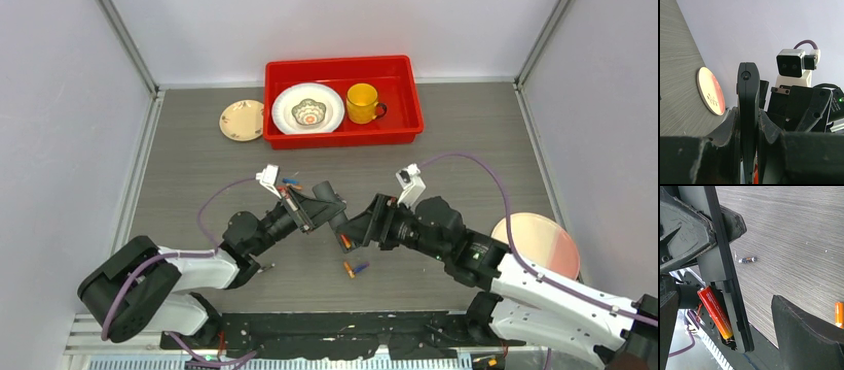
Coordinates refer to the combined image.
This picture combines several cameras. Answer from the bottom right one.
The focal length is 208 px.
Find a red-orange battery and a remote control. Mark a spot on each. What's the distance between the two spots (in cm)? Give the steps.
Red-orange battery: at (715, 314), depth: about 15.5 cm
Remote control: at (717, 246), depth: about 13.7 cm
Gap across the image: about 4.8 cm
Depth gap = 15.5 - 13.7 = 1.8 cm
Straight-line distance = sqrt(gap across the image^2 + depth gap^2) = sqrt(4.8^2 + 1.8^2) = 5.1 cm
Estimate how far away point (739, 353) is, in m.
0.405
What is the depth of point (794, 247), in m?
0.335
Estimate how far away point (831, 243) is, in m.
0.288
